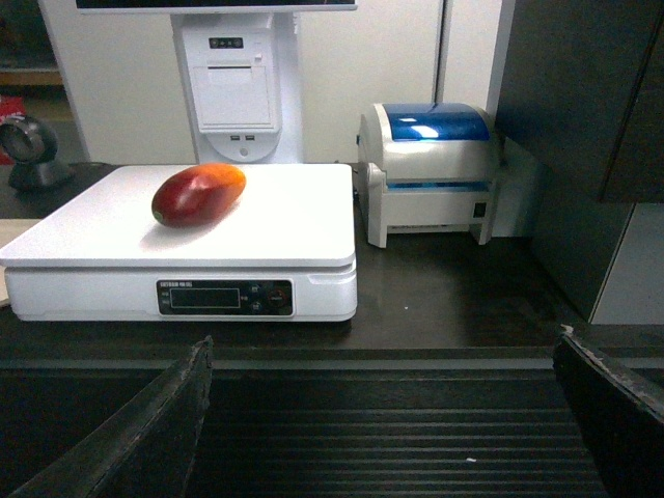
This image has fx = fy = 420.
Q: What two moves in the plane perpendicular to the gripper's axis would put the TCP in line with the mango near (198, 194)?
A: Left: 15.5 cm, down: 8.4 cm
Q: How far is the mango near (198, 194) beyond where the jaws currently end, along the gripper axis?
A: 31.5 cm
